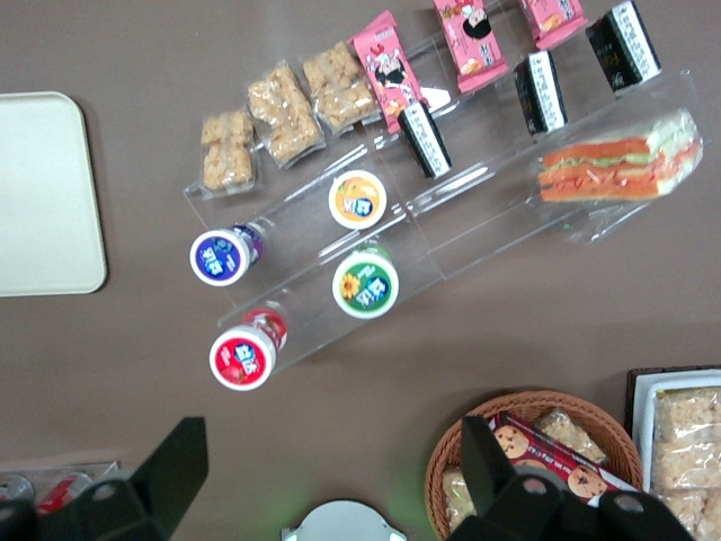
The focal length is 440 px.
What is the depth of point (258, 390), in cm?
63.2
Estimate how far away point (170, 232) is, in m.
0.595
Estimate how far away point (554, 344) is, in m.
0.609
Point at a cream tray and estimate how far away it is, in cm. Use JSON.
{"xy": [46, 192], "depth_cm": 58.7}
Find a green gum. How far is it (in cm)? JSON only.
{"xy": [367, 282], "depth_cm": 36.2}
